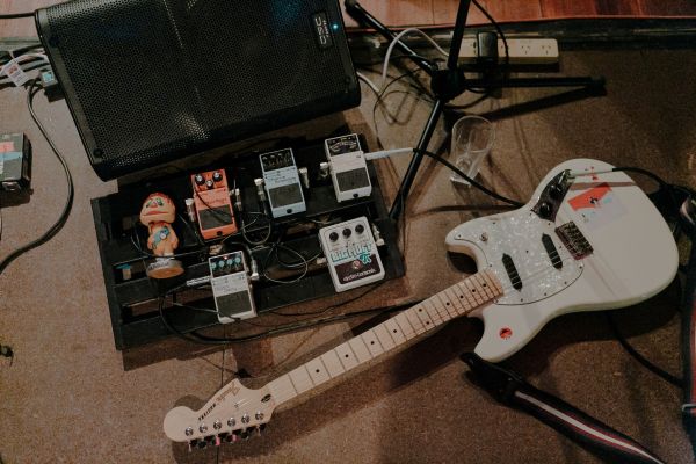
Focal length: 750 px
> Are the camera and the cartoon character figurine at column 161, row 236 separated by more than 3m? Answer yes or no.
no
> what depth is the pedalboard case at
Roughly is fine.
1.4m
> From the camera, how far is the plastic cup? Roughly is fine.
1.5m
> Need the closer of the spot at pixel column 678, row 57 and the spot at pixel column 82, row 328 to the camera.
the spot at pixel column 82, row 328
